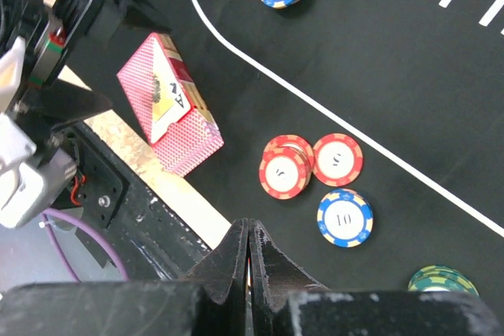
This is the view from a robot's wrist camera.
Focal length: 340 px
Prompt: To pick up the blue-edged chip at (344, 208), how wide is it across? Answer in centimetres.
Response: Approx. 3.9 cm.

